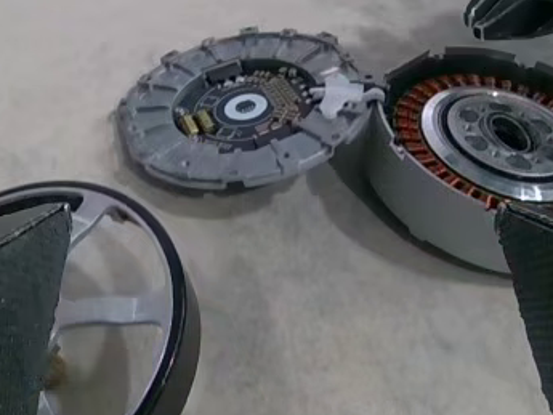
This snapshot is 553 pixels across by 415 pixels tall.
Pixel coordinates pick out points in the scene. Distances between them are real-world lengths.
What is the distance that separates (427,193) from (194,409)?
0.319 ft

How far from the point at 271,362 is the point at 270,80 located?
11.5 cm

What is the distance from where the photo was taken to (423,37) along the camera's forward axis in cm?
30.8

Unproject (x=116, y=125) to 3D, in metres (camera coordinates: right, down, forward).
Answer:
(-0.061, -0.032, 0.237)

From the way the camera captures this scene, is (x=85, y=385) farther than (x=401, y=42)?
No

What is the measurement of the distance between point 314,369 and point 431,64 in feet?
0.433

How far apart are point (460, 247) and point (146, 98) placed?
0.414 feet

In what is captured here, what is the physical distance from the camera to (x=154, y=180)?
0.718 feet

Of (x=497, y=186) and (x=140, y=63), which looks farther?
(x=140, y=63)

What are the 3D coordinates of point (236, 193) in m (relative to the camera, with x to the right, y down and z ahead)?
(-0.014, -0.005, 0.219)

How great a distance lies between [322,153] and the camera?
0.684ft

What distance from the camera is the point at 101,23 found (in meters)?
0.285

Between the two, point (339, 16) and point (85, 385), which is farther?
point (339, 16)

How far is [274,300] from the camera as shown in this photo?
0.192 m

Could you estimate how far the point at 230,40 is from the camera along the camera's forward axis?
26.2 centimetres

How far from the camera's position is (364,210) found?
0.729ft

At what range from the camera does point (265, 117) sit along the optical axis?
0.228m

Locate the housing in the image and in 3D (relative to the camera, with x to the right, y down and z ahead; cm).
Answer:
(510, 148), at (8.0, -2.1, 21.9)
